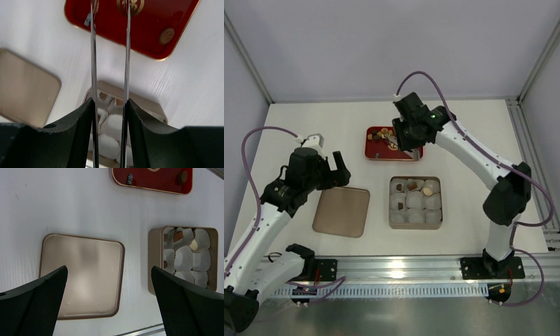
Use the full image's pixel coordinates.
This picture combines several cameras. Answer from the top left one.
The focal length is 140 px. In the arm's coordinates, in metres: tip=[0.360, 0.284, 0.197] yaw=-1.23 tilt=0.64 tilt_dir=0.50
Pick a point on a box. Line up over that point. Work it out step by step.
Box: at (140, 99)
Going straight down, the gripper lands at: (120, 73)
Error right in the image: about 0.048 m
Error up in the image: about -0.056 m
Image right, in the arm's axes = (cos(yaw), sin(yaw)) = (cos(-1.23), sin(-1.23)) = (0.334, -0.942)
Image up, in the arm's axes = (-sin(yaw), cos(yaw)) = (0.942, 0.334)
Move = error right * image right + error up * image up = 0.048 * (0.334, -0.942) + (-0.056) * (0.942, 0.334) = (-0.037, -0.064) m
Goal = tip + move = (0.360, 0.284) + (-0.037, -0.064) = (0.323, 0.220) m
Distance to move = sqrt((-0.037)^2 + (-0.064)^2) = 0.074 m
Lined up already (within 0.02 m)? 0.074 >= 0.02, so no
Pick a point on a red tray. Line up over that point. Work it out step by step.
Red tray: at (147, 31)
Going straight down, the gripper lands at: (120, 73)
Error right in the image: about 0.055 m
Error up in the image: about 0.092 m
Image right, in the arm's axes = (cos(yaw), sin(yaw)) = (cos(-1.23), sin(-1.23)) = (0.334, -0.942)
Image up, in the arm's axes = (-sin(yaw), cos(yaw)) = (0.942, 0.334)
Move = error right * image right + error up * image up = 0.055 * (0.334, -0.942) + 0.092 * (0.942, 0.334) = (0.105, -0.021) m
Goal = tip + move = (0.360, 0.284) + (0.105, -0.021) = (0.465, 0.263) m
Distance to move = sqrt(0.105^2 + (-0.021)^2) = 0.107 m
Lined up already (within 0.02 m)? 0.107 >= 0.02, so no
